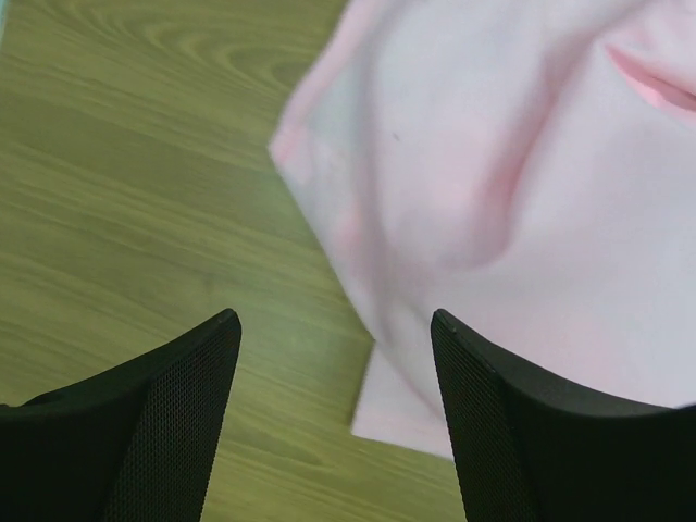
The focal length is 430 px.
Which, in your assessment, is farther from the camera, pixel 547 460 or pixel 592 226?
pixel 592 226

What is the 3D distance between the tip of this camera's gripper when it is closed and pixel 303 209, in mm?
112

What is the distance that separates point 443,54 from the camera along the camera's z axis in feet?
0.752

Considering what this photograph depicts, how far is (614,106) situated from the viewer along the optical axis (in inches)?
8.79

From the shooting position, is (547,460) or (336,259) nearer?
(547,460)

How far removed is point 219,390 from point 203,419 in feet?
0.043

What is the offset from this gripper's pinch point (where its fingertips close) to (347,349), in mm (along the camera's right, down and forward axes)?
(4, 30, 102)

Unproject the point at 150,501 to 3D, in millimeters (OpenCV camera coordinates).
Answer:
(-41, 48, 86)

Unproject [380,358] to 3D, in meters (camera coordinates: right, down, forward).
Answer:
(0.017, 0.054, 0.249)

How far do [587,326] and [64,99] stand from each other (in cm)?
33.4

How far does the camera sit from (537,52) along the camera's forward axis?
0.224 metres

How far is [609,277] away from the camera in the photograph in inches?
9.11

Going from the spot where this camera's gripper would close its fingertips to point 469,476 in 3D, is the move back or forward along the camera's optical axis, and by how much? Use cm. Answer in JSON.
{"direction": "back", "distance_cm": 4.4}

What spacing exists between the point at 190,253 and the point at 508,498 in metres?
0.223

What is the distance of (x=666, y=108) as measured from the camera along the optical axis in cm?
22.1

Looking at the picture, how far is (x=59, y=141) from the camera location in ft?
0.845

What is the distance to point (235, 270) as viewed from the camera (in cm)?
25.4

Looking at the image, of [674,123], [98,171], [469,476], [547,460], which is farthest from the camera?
[98,171]

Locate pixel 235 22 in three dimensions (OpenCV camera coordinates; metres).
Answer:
(-0.066, -0.139, 0.240)

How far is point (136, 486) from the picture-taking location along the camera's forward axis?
8.0 centimetres

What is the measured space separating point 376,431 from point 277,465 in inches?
2.61

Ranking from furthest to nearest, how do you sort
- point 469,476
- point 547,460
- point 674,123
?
point 674,123, point 469,476, point 547,460

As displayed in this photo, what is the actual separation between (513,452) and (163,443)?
0.234 ft

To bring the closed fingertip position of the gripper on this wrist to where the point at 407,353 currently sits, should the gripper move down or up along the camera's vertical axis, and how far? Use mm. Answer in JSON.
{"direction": "down", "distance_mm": 32}

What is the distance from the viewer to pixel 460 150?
234 millimetres

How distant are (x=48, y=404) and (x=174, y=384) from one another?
0.093 feet

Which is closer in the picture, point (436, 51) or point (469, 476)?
point (469, 476)
